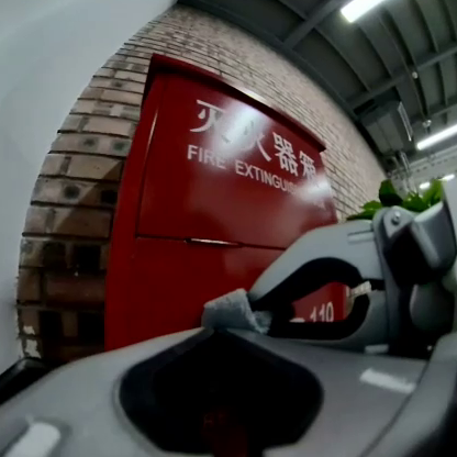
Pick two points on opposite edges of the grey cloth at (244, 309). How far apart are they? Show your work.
Physical size: about 4.4 cm
Edge pixels: (203, 306), (267, 312)
Size in the image = sqrt((267 - 203)^2 + (312 - 306)^2) = 64 px
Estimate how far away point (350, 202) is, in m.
0.80
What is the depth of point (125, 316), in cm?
10.1
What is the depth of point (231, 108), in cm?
18.2
